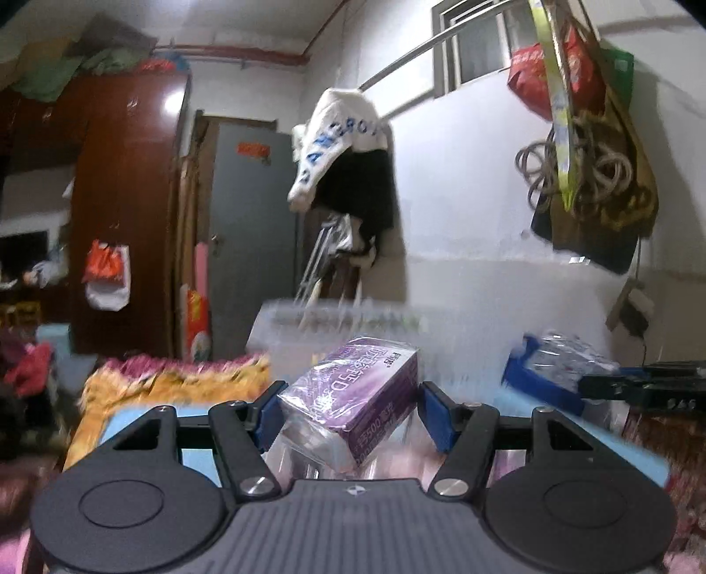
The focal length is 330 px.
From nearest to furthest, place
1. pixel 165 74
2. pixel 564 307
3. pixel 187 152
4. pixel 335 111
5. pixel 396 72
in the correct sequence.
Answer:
pixel 564 307, pixel 335 111, pixel 396 72, pixel 165 74, pixel 187 152

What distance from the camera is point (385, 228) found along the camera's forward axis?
145.6 cm

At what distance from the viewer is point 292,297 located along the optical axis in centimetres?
288.4

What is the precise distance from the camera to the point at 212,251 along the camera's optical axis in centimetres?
245.2

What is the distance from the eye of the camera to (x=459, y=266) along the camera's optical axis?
1.12 m

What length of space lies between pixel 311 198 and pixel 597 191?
1.02 meters

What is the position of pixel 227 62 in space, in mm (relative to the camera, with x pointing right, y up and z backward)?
(-1204, 2413, -2299)

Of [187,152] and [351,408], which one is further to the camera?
[187,152]

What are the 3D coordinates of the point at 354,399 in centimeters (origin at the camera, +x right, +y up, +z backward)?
(0.0, -3.4, -12.7)

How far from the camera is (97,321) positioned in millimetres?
1806

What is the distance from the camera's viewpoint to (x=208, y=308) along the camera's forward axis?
8.076 feet

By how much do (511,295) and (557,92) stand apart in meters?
0.61

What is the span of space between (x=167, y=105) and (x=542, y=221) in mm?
2491

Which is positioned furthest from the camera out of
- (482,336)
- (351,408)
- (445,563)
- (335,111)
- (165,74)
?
(165,74)

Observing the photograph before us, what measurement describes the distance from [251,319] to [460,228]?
6.700ft

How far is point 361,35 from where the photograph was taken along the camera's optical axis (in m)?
1.61

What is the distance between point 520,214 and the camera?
33.85 inches

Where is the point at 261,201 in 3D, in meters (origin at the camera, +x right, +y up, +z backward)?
(-0.763, 0.937, -2.568)

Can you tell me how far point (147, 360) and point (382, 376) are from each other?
123.9 centimetres

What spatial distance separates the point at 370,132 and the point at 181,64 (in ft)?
6.44

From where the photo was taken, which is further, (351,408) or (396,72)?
(396,72)

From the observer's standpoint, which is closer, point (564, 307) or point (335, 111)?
point (564, 307)

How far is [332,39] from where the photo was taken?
6.579 feet
